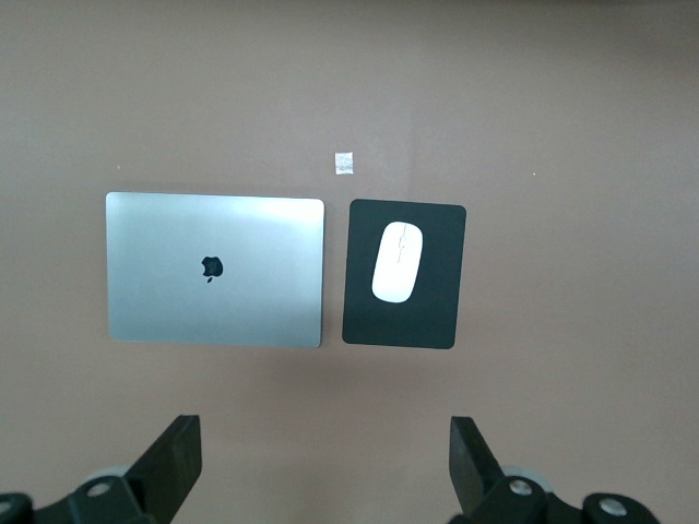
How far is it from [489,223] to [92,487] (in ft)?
1.862

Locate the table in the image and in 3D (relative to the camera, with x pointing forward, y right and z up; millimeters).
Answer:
[327,438], at (634, -39, -258)

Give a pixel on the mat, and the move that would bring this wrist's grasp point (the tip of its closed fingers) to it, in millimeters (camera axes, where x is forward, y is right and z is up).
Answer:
(437,317), offset (448, 132, -11)

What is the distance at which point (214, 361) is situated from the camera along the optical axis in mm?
620

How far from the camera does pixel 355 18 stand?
56.6 cm

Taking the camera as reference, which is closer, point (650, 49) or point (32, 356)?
point (650, 49)

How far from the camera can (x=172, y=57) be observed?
1.877 ft

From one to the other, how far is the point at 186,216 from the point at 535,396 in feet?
1.869

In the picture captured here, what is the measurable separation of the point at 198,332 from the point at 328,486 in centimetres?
30.6

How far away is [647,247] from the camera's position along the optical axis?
60.0 centimetres

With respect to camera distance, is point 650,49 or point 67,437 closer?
point 650,49

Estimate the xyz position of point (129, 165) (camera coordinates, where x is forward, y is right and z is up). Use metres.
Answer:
(0.589, -0.313, 0.142)

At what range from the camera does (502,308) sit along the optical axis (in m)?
0.611

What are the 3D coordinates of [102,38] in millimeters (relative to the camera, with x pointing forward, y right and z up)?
(570, -341, 310)

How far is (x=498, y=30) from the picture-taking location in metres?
0.567

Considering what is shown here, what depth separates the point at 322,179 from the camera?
23.26 inches

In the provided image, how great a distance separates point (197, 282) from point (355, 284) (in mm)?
224

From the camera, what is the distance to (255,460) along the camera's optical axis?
638mm

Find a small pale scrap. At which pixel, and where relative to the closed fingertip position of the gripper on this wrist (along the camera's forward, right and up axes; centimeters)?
(346, 163), offset (42.4, 0.2, 20.6)
